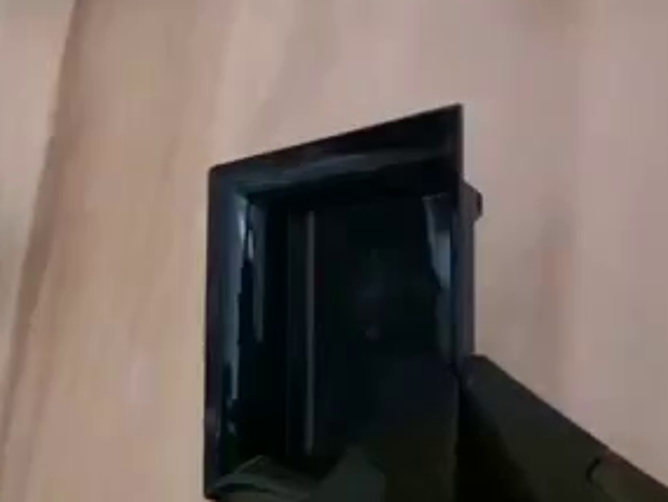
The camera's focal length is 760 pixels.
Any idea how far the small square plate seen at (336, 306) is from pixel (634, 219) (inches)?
3.7
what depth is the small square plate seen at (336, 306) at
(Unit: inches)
5.0
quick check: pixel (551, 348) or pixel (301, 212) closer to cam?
pixel (301, 212)
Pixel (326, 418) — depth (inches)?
5.0
